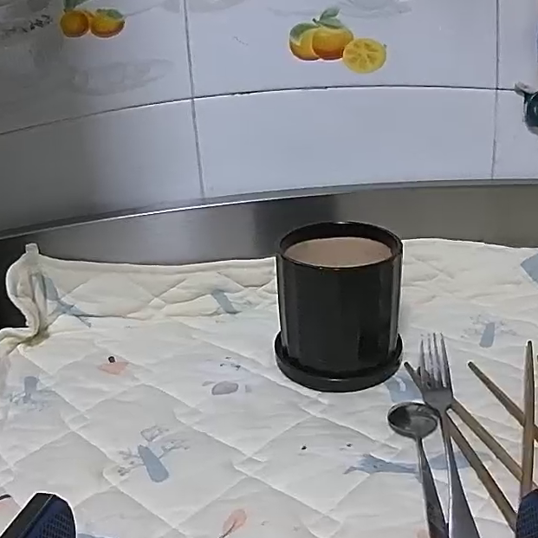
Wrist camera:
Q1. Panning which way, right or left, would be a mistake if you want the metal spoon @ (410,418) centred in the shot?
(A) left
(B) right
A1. (A)

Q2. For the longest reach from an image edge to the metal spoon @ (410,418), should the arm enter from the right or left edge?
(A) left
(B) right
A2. (A)

